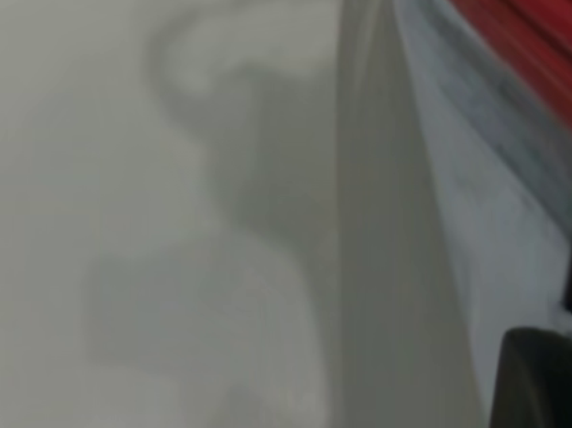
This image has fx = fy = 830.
> Give the depth of pixel x=10, y=380 relative to the camera. In cm, please. Leave out the unit.
18.6
> Using depth, how far is pixel x=66, y=274 from pixel x=83, y=185, in cm? Leave out the unit.
2.3
> In three-dimensional space, how far apart are pixel x=10, y=380 and pixel x=292, y=280, in cm? Leave out the unit.
6.9
> Pixel x=318, y=357 and pixel x=267, y=43: which one is nearer to the camera?
pixel x=318, y=357
> Say the depth of pixel x=66, y=274. In cm, please. Leave out the unit.
19.5
> I want to know how far pixel x=292, y=280 is from the camera. In cm, please. Leave out the unit.
20.1
